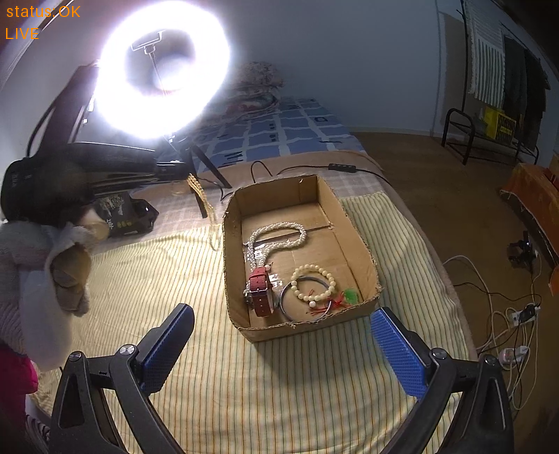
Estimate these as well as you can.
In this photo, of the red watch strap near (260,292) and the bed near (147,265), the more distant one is the bed.
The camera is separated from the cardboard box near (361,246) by 0.266 m.
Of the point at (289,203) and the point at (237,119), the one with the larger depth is the point at (237,119).
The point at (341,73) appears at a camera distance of 1.193 m.
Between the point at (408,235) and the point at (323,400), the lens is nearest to the point at (323,400).
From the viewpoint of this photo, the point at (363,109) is 1.411 m away.
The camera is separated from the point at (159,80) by 0.268 m.
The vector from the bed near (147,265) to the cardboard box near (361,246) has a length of 0.389 m.
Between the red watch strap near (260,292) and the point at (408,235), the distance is 0.265 m.
